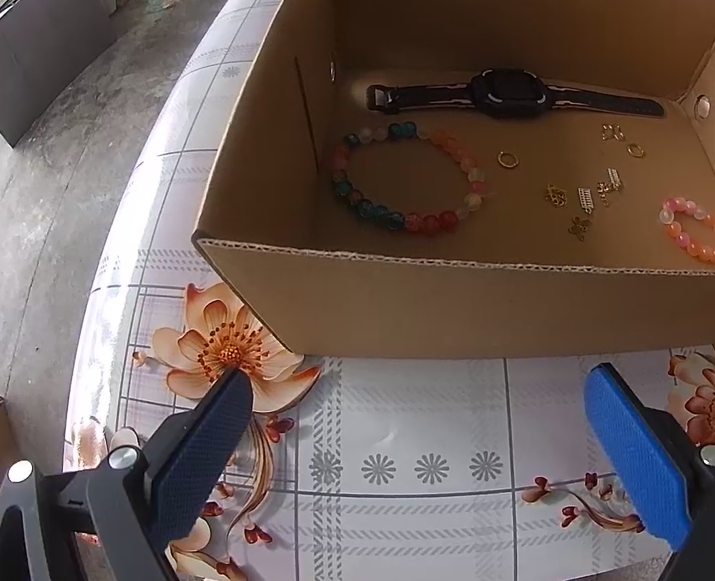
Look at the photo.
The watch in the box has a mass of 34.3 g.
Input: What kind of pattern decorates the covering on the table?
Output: It has large orange flowers over a grey plaid-like pattern on a pale background.
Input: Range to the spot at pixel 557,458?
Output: The spot at pixel 557,458 is at a depth of 17.1 cm.
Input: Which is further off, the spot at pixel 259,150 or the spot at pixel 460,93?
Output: Of the spot at pixel 259,150 and the spot at pixel 460,93, the more remote from the camera is the spot at pixel 460,93.
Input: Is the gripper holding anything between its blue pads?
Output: No, the gripper is open and nothing is held between its pads.
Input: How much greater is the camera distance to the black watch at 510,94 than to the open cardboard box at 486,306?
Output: The range offset of the black watch at 510,94 beyond the open cardboard box at 486,306 is 12.0 cm.
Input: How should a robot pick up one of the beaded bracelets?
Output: It should pinch the bracelet gently and lift it slowly so the string isn't stretched or snapped.
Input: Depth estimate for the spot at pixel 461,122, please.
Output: The image puts the spot at pixel 461,122 at a depth of 24.9 cm.
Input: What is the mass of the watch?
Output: The watch has a mass of 34.3 g.
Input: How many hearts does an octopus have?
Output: Three hearts
